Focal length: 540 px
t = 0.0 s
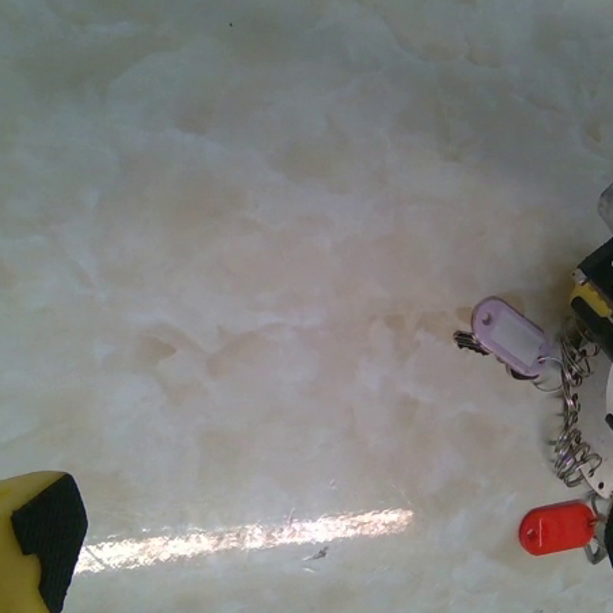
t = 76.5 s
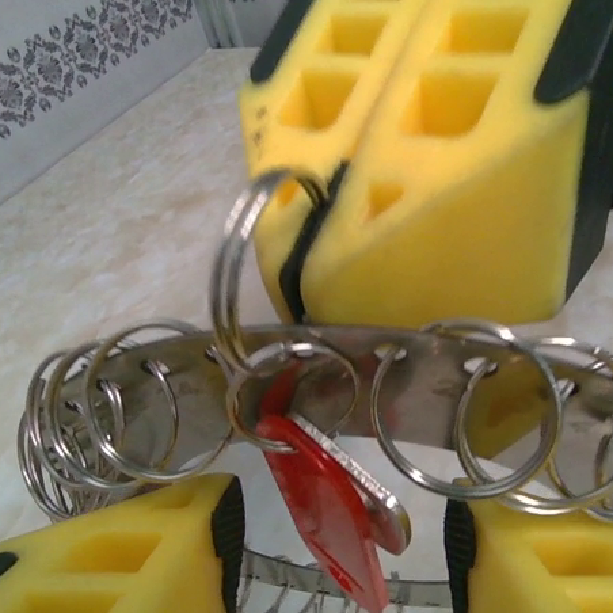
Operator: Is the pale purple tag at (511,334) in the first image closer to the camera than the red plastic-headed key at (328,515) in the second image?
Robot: no
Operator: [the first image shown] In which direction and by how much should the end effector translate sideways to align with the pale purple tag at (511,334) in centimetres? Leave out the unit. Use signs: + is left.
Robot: -7.9
